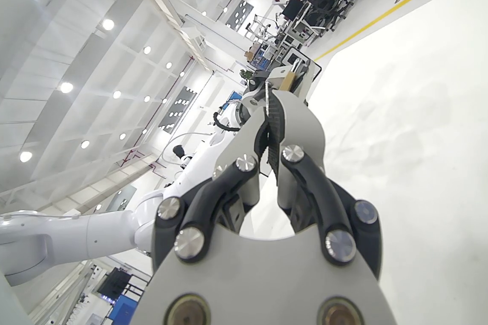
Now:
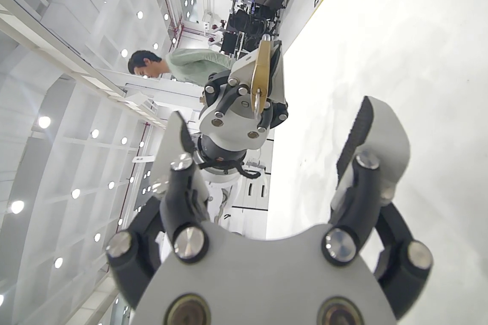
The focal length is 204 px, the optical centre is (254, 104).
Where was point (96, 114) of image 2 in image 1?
[151, 34]
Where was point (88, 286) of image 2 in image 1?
[102, 171]
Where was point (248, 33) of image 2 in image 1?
[315, 5]
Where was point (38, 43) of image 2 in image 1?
out of view
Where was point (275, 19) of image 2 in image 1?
[348, 0]
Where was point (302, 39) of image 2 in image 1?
[356, 44]
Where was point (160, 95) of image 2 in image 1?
[211, 36]
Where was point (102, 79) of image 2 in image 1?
[166, 4]
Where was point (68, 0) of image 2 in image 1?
out of view
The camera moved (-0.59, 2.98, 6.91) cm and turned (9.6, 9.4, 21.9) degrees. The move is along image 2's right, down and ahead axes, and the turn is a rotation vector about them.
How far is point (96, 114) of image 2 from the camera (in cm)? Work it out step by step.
Match in image 1: (151, 34)
Lens distortion: too large to triangulate
Depth by eye ≈ 400.0 cm
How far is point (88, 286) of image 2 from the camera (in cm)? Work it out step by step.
Match in image 1: (102, 171)
Lens distortion: too large to triangulate
Depth by eye ≈ 403.1 cm
